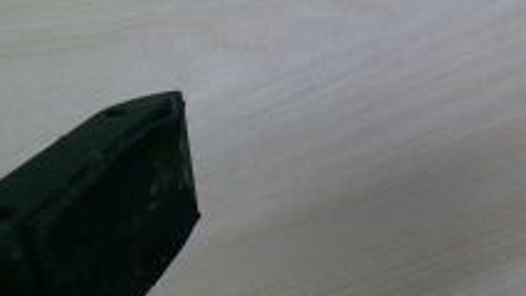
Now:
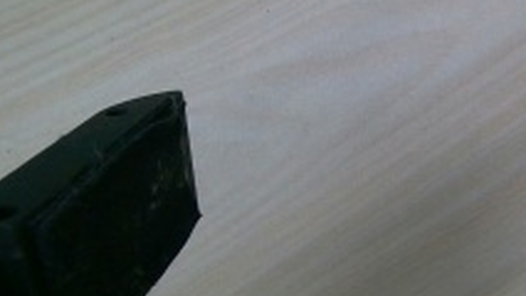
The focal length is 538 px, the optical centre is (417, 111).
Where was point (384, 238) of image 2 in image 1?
[450, 129]
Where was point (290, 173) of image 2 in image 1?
[370, 57]
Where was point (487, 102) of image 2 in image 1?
out of view
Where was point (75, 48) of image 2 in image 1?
out of view
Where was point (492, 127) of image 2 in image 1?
out of view
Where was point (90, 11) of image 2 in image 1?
out of view
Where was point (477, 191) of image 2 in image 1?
out of view
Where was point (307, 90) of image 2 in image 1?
out of view
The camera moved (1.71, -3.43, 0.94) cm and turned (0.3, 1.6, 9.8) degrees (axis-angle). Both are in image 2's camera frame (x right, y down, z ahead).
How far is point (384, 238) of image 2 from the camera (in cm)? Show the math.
In image 1: (450, 129)
Lens distortion: small
Without the rotation = (450, 129) rotated by (-0.3, -1.6, -9.8) degrees = (438, 127)
Disparity in y = 127 − 238 = -111 px
Pixels from centre = 127 − 111 = 16 px
Depth = (focal length × move down − pixels from centre × move ahead) ÷ disparity = (538 × (-3.43) − 16 × 0.94) ÷ (-111) = (-1845.34 − 15.04) ÷ (-111) = -1860.38 ÷ (-111) = 16.8 cm
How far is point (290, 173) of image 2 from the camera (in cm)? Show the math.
In image 1: (370, 57)
Lens distortion: small
Without the rotation = (370, 57) rotated by (-0.3, -1.6, -9.8) degrees = (347, 70)
Disparity in y = 70 − 173 = -103 px
Pixels from centre = 70 − 111 = -41 px
Depth = (focal length × move down − pixels from centre × move ahead) ÷ disparity = (538 × (-3.43) − (-41) × 0.94) ÷ (-103) = (-1845.34 − (-38.54)) ÷ (-103) = -1806.8 ÷ (-103) = 17.5 cm
